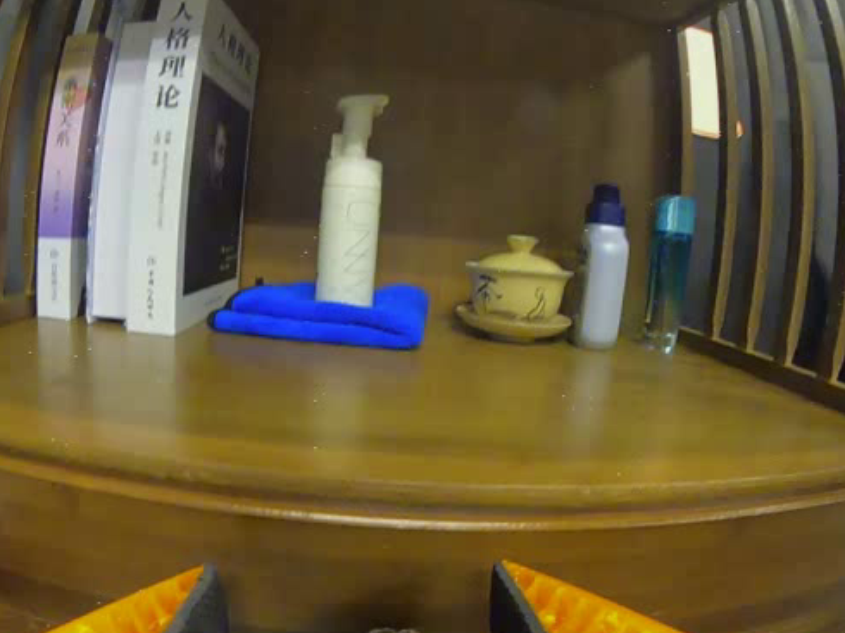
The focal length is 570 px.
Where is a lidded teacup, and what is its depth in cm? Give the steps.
Location: (518, 288)
Endpoints: (470, 287), (567, 290)
Apparent size = √((567 - 470)² + (290 - 287)²) = 97 px
True size ≈ 7.2 cm
Depth = focal length · true size / apparent size = 570 · 7.2 / 97 = 42.3 cm
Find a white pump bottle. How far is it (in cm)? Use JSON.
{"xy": [352, 202], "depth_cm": 39.4}
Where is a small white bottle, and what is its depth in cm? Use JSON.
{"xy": [602, 271], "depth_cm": 38.8}
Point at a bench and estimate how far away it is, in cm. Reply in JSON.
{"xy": [342, 418], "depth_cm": 22.6}
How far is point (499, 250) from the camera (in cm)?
50.5
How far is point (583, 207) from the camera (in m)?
0.493
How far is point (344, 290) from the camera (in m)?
0.406
